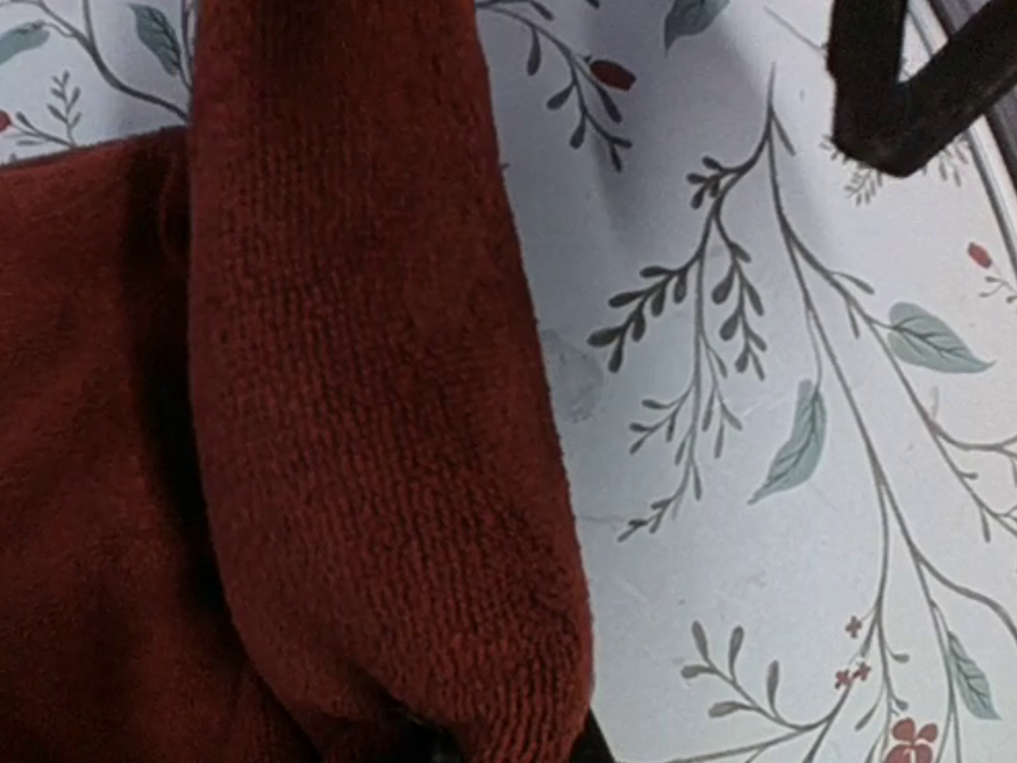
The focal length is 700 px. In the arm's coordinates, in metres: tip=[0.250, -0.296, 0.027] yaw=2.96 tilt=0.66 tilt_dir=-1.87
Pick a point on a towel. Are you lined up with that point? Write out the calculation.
Towel: pixel (180, 500)
Spot straight below the gripper: (491, 681)
Offset right in the image ≈ -0.052 m
Offset up in the image ≈ 0.031 m
Image right, in the arm's axes = (cos(yaw), sin(yaw)) = (cos(2.96), sin(2.96)) = (-0.984, 0.181)
Image up, in the arm's axes = (-sin(yaw), cos(yaw)) = (-0.181, -0.984)
Move = offset right × image right + offset up × image up = -0.052 × (-0.984, 0.181) + 0.031 × (-0.181, -0.984) = (0.046, -0.040) m
Target = tip + move = (0.250, -0.296) + (0.046, -0.040) = (0.296, -0.336) m
Length of the move = √(0.046² + (-0.040)²) = 0.061 m
Lined up (within 0.02 m)? 0.061 ≥ 0.02, so no
